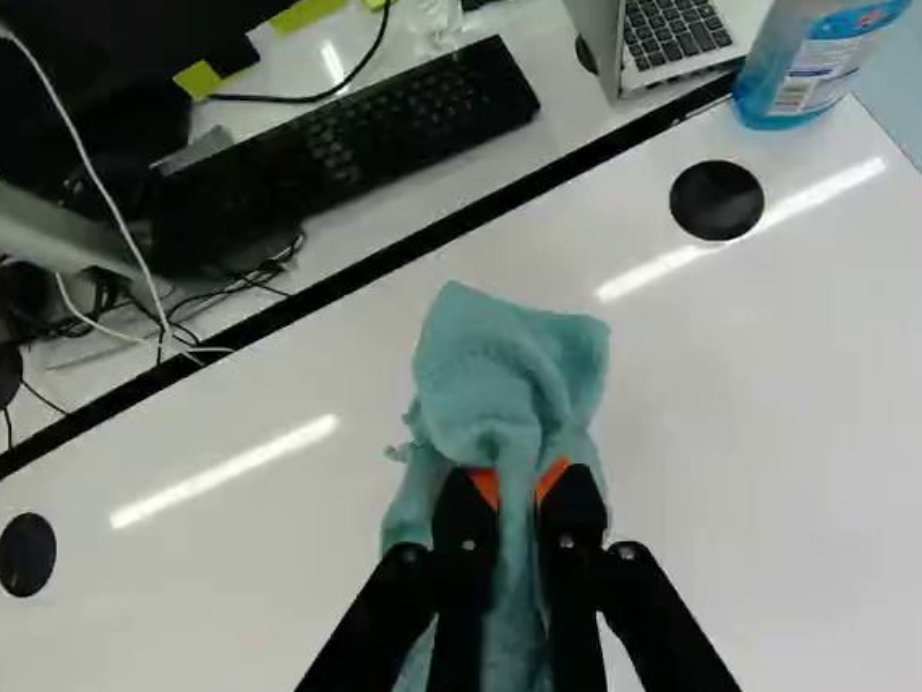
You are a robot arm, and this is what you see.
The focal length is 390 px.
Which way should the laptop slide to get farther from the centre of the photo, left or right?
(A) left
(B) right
B
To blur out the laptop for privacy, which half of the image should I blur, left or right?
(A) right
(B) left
A
